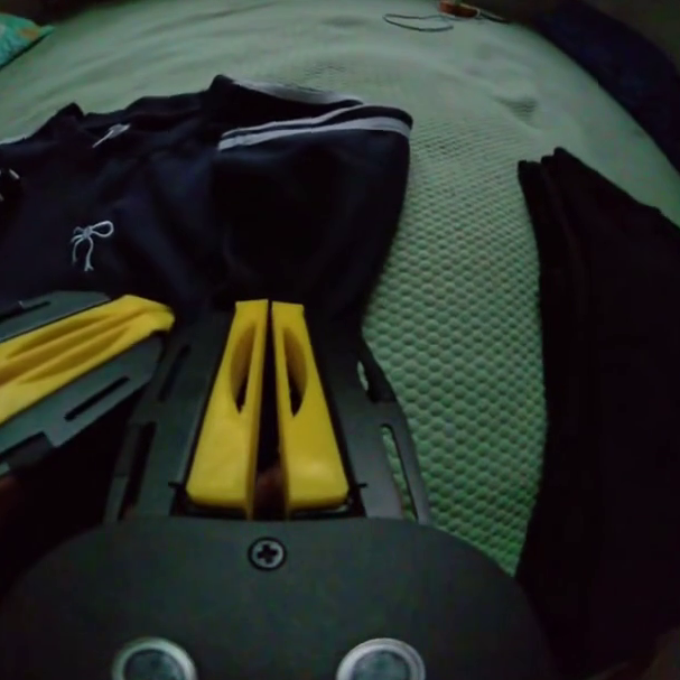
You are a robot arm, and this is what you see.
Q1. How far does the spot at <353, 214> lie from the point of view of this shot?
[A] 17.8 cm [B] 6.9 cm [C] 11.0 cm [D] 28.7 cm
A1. [A] 17.8 cm

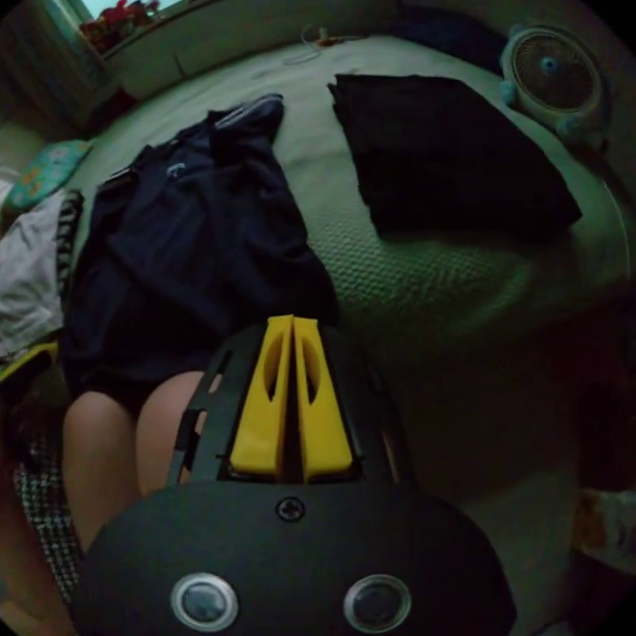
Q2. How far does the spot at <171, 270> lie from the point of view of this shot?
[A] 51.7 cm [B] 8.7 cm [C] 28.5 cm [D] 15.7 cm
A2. [C] 28.5 cm

